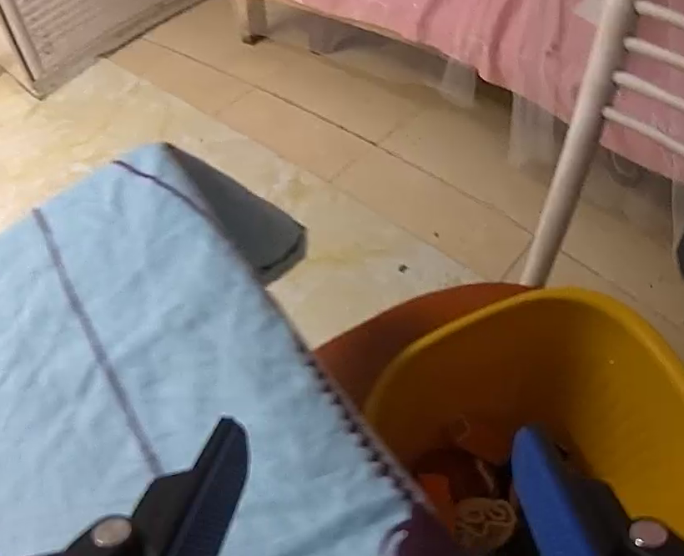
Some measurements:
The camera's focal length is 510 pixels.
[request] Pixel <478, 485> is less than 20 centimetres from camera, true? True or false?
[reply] false
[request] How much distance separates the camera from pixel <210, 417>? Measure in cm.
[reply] 19.0 centimetres
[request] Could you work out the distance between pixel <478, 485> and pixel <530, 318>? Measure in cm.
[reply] 19.6 centimetres
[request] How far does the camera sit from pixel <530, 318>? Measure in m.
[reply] 0.346 metres
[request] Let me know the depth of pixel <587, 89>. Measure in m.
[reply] 0.411 metres
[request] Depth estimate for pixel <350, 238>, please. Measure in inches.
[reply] 47.6 inches
